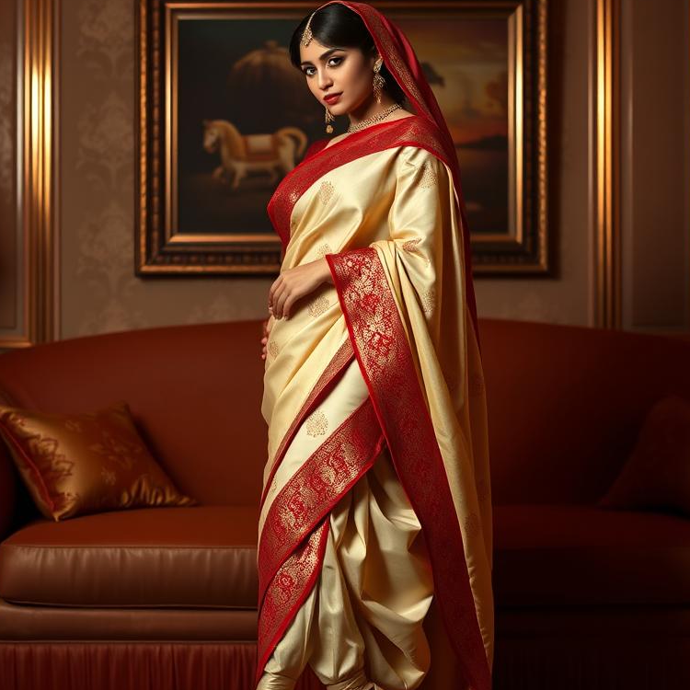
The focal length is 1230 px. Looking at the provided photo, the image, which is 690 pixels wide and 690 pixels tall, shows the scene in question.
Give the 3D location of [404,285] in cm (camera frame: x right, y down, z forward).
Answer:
(12, -12, 253)

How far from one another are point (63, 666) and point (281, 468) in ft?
3.02

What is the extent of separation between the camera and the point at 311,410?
8.25 feet

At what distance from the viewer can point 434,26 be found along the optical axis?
4211mm

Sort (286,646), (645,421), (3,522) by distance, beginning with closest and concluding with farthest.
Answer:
(286,646), (3,522), (645,421)

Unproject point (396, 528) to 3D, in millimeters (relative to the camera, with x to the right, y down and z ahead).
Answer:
(106, 376, 2529)

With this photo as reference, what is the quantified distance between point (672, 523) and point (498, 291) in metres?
1.23

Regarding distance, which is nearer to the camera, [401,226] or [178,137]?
[401,226]

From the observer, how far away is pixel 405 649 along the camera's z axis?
251 centimetres

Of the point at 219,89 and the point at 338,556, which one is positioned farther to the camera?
the point at 219,89

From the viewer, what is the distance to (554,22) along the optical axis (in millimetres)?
4252

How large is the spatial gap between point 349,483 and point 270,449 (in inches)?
9.0

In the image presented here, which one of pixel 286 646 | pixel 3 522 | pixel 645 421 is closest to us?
pixel 286 646

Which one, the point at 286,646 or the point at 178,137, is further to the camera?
the point at 178,137

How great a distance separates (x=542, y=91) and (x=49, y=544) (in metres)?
2.28

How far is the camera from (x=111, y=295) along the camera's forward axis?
13.9ft

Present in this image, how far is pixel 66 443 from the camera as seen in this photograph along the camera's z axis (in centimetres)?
336

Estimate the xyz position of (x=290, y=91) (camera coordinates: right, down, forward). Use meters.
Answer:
(-0.19, -0.87, 4.21)

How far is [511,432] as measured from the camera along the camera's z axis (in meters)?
3.84

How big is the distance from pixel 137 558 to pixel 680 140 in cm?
241

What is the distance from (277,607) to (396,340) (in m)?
0.59

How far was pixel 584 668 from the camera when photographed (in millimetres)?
3064

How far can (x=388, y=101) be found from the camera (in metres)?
2.71
